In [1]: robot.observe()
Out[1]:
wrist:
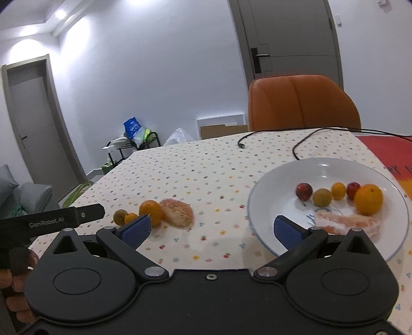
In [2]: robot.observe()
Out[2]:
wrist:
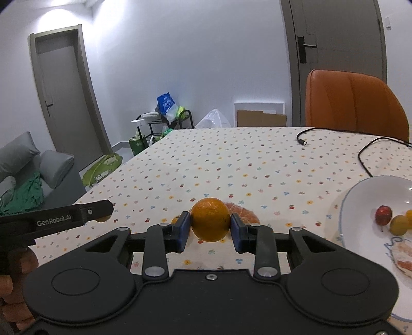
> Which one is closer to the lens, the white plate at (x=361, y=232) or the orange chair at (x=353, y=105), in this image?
the white plate
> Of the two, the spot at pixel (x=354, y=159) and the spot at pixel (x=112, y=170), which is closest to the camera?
the spot at pixel (x=354, y=159)
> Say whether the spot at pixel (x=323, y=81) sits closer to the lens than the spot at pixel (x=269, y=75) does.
yes
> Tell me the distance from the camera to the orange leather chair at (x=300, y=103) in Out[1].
644 millimetres
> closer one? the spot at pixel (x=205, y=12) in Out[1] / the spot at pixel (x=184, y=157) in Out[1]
the spot at pixel (x=184, y=157) in Out[1]
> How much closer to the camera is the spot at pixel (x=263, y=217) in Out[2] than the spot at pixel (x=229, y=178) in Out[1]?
124 millimetres
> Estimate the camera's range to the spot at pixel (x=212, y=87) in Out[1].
1644 millimetres
